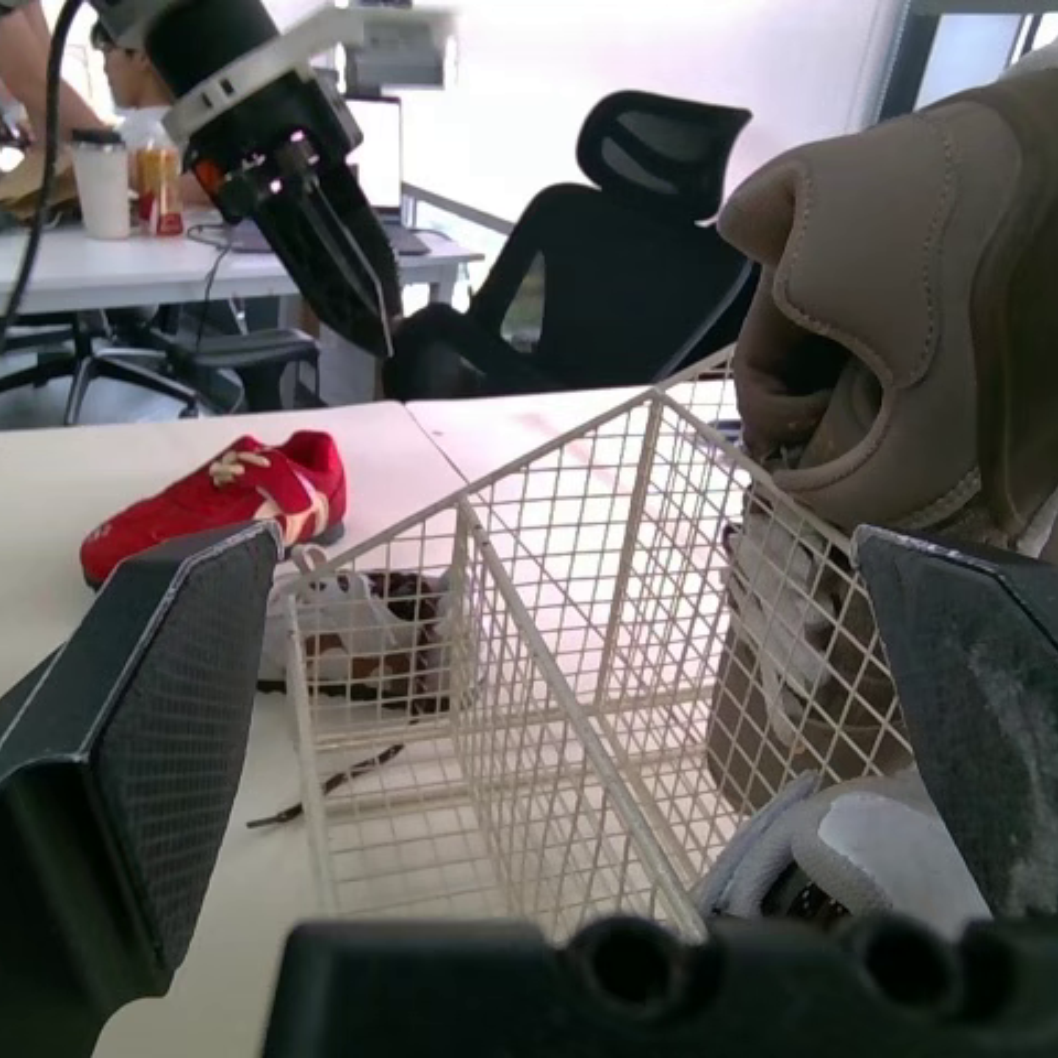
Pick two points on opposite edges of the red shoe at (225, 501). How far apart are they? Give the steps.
Physical span ≈ 14.4 cm
Edges: (101, 525), (344, 479)
Apparent span = sqrt((344 - 101)^2 + (525 - 479)^2) = 247 px
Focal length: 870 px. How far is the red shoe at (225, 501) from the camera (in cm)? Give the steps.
Distance from the camera = focal length * physical span / apparent span = 870 * 14.4 / 247 = 50.7 cm
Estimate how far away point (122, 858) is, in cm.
6.3
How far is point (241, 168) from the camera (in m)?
0.322
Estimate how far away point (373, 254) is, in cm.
34.6
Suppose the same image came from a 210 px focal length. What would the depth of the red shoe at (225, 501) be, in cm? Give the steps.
Distance from the camera = focal length * physical span / apparent span = 210 * 14.4 / 247 = 12.2 cm
